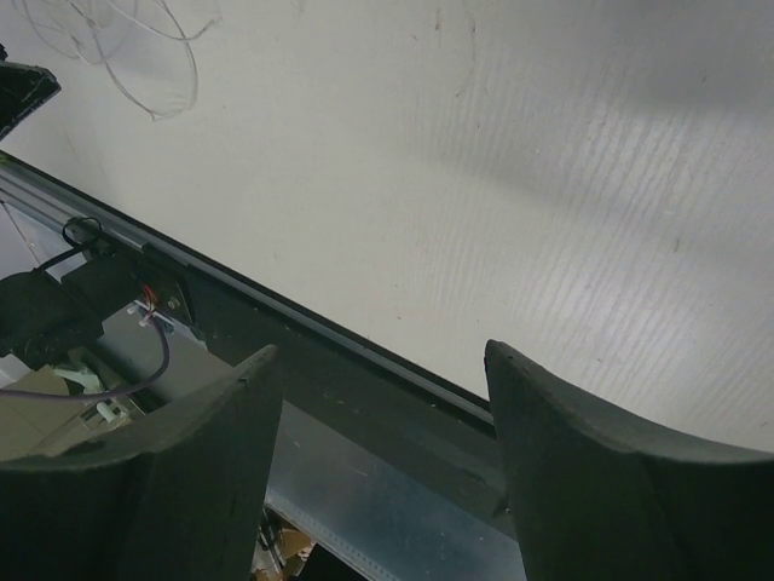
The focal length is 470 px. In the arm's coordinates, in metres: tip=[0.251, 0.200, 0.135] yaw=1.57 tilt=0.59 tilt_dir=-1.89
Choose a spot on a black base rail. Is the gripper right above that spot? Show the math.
Black base rail: at (304, 351)
Where the gripper would land: (522, 188)
Gap right in the image ≈ -0.170 m
Gap up in the image ≈ -0.213 m
Image right, in the arm's axes = (cos(yaw), sin(yaw)) = (cos(1.57), sin(1.57)) = (0.001, 1.000)
Image up, in the arm's axes = (-sin(yaw), cos(yaw)) = (-1.000, 0.001)
Move = gap right × image right + gap up × image up = -0.170 × (0.001, 1.000) + (-0.213) × (-1.000, 0.001) = (0.213, -0.170) m
New position = tip + move = (0.251, 0.200) + (0.213, -0.170) = (0.464, 0.030) m
Length of the move = √(0.213² + (-0.170)²) = 0.273 m
Lined up (within 0.02 m)? 0.273 ≥ 0.02, so no
